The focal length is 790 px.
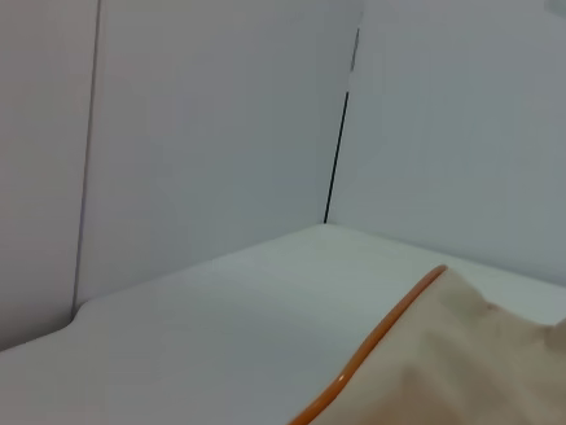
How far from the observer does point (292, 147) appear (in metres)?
0.785

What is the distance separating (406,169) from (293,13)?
0.220m

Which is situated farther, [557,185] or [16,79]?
[557,185]

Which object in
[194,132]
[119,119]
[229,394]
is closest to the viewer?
[229,394]

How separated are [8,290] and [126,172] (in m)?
0.122

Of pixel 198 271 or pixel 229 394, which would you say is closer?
pixel 229 394

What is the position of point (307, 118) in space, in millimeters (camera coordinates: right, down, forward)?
(25, -95, 802)

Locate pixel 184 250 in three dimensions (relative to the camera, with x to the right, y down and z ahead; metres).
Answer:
(-0.082, 0.032, 0.655)

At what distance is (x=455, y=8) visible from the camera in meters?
0.809

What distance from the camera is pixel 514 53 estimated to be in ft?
2.581

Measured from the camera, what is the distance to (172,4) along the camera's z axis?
1.891 ft

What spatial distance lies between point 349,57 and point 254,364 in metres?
0.453

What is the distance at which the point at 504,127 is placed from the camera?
799 mm

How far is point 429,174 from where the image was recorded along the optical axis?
84.0 centimetres

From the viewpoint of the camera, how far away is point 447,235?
0.838 meters

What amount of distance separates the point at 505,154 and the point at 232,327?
39.0 cm

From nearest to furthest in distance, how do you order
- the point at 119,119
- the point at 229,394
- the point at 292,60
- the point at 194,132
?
1. the point at 229,394
2. the point at 119,119
3. the point at 194,132
4. the point at 292,60

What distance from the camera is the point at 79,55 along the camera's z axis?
0.506 m

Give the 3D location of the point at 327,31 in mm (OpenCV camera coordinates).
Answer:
(44, -180, 796)

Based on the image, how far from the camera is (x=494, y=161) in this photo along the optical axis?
2.651 feet

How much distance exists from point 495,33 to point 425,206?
0.190 meters

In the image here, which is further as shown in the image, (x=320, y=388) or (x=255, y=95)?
(x=255, y=95)

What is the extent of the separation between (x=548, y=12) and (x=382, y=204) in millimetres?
255
